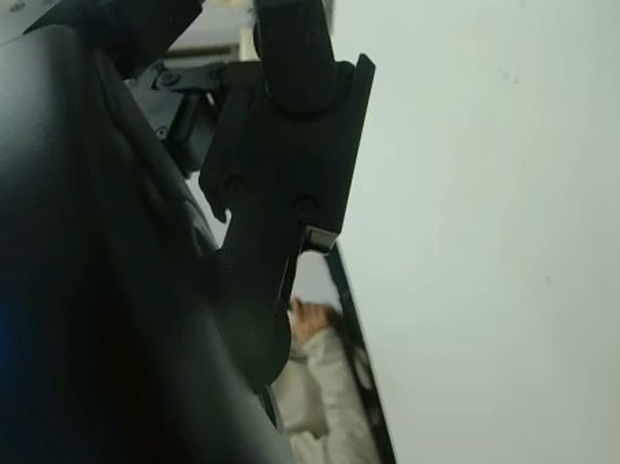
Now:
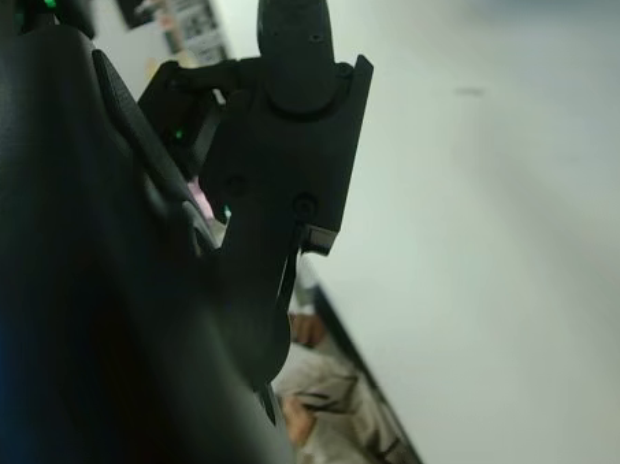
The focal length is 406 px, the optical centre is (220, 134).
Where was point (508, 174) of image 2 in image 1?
out of view
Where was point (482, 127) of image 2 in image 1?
out of view
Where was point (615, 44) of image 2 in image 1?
out of view
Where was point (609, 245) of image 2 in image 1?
out of view
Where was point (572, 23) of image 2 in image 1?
out of view
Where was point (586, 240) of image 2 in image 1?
out of view
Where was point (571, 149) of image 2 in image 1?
out of view
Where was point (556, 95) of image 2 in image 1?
out of view
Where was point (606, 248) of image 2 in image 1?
out of view
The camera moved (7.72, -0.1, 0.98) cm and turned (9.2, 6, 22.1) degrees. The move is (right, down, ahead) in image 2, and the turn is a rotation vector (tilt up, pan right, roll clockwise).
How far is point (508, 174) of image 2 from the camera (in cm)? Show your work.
In image 1: out of view, so can't triangulate
Depth by eye ≈ 12.2 cm
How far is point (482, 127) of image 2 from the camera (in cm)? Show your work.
In image 1: out of view, so can't triangulate
Depth by eye ≈ 12.4 cm
